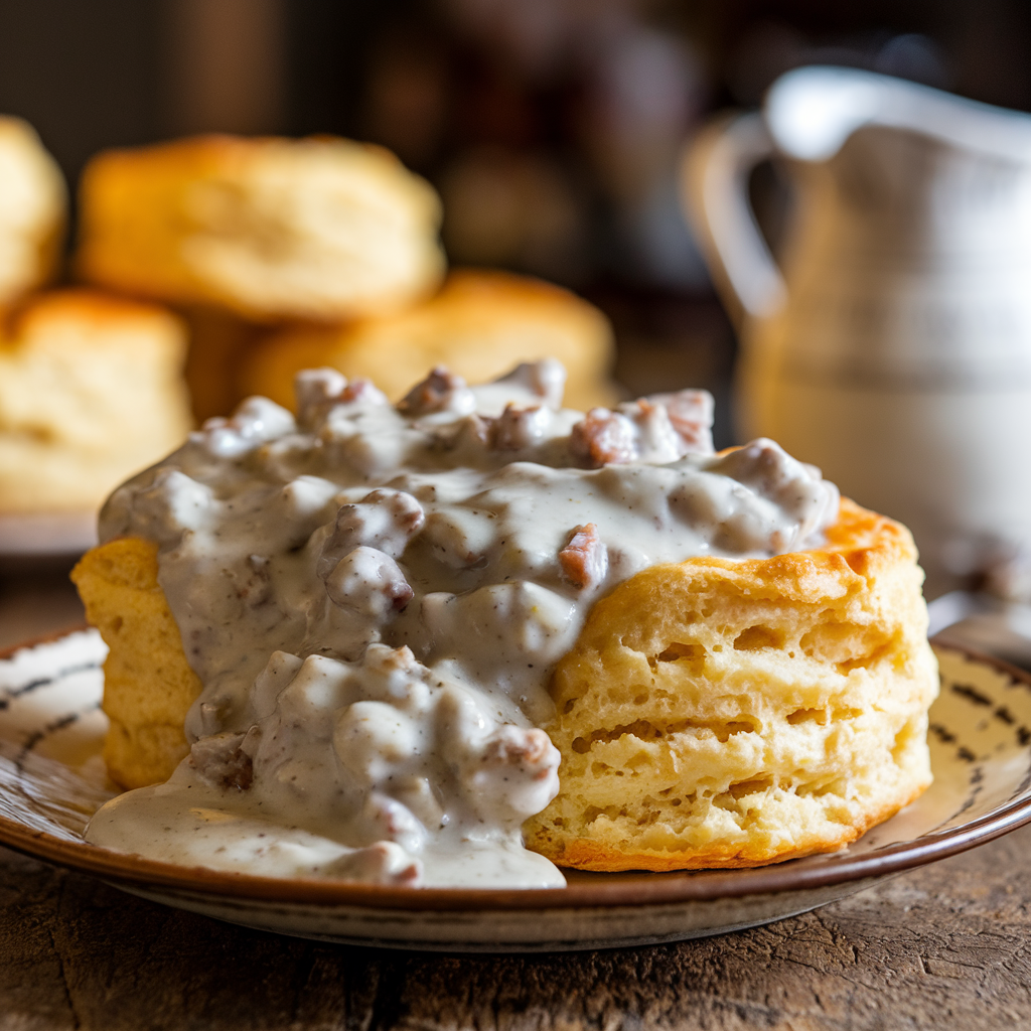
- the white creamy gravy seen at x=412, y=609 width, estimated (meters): 0.08
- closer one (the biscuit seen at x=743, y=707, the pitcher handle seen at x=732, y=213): biscuit
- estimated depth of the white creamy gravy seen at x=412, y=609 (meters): 0.20
